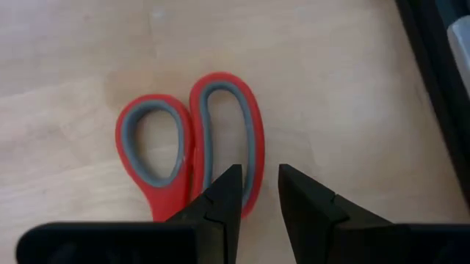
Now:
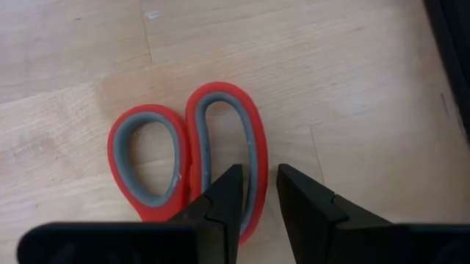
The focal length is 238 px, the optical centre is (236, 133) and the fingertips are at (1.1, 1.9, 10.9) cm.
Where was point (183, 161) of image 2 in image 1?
[187, 145]
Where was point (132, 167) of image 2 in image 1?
[139, 153]
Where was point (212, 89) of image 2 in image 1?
[214, 77]
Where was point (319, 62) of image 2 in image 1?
[308, 57]
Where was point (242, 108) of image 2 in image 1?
[242, 95]
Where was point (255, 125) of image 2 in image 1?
[254, 112]
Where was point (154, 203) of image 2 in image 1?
[160, 184]
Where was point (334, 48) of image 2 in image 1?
[321, 46]
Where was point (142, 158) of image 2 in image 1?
[147, 143]
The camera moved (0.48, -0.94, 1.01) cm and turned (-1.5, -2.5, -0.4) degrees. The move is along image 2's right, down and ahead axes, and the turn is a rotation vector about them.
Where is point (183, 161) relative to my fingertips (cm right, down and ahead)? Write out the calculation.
Match in image 1: (187, 145)
Lens distortion: small
Without the rotation = (187, 145) rotated by (1.5, 2.5, 0.4) degrees = (198, 138)
Shift in y = 138 - 161 = -23 px
Pixels from centre = 138 - 133 = 5 px
Depth = (focal length * move down - pixels from centre * move ahead) / shift = (238 * (-0.94) - 5 * 1.01) / (-23) = (-223.72 - 5.05) / (-23) = -228.77 / (-23) = 9.9 cm
Right of the camera = (x - centre x) * depth / focal length = (183 - 236) * 9.9 / 238 = -2.2 cm
Down from the camera = (y - centre y) * depth / focal length = (161 - 133) * 9.9 / 238 = 1.2 cm
Offset = (right, down, depth) - fingertips = (-2.2, 1.2, 9.9) - (1.1, 1.9, 10.9) = (-3.3, -0.7, -1.0) cm
Is that point where the fingertips would close? maybe
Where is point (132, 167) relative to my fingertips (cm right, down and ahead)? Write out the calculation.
Match in image 1: (139, 153)
Lens distortion: small
Without the rotation = (139, 153) rotated by (1.5, 2.5, 0.4) degrees = (151, 146)
Shift in y = 146 - 167 = -21 px
Pixels from centre = 146 - 133 = 13 px
Depth = (focal length * move down - pixels from centre * move ahead) / shift = (238 * (-0.94) - 13 * 1.01) / (-21) = (-223.72 - 13.13) / (-21) = -236.85 / (-21) = 11.3 cm
Right of the camera = (x - centre x) * depth / focal length = (132 - 236) * 11.3 / 238 = -4.9 cm
Down from the camera = (y - centre y) * depth / focal length = (167 - 133) * 11.3 / 238 = 1.6 cm
Offset = (right, down, depth) - fingertips = (-4.9, 1.6, 11.3) - (1.1, 1.9, 10.9) = (-6.0, -0.3, 0.4) cm
Is that point where the fingertips would close? no
